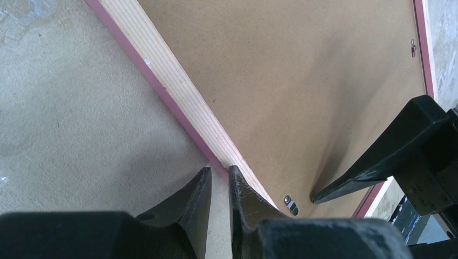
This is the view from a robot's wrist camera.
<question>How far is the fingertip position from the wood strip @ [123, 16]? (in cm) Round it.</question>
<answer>10 cm</answer>
